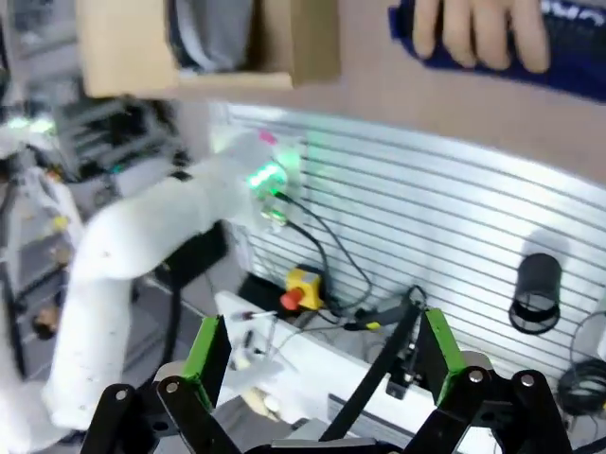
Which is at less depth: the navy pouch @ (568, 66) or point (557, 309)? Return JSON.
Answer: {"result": "navy pouch @ (568, 66)"}
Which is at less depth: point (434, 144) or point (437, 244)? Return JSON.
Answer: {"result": "point (434, 144)"}
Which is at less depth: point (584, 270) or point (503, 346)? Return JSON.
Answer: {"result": "point (584, 270)"}
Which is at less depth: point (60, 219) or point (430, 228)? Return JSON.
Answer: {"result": "point (430, 228)"}
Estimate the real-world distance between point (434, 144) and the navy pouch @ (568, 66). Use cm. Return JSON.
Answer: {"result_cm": 30.0}
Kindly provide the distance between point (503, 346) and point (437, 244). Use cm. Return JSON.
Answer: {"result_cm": 25.7}
